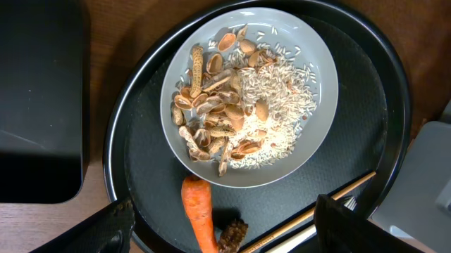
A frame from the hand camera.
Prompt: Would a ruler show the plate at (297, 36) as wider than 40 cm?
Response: no

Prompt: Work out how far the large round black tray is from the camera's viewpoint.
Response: The camera is separated from the large round black tray by 30.1 cm.

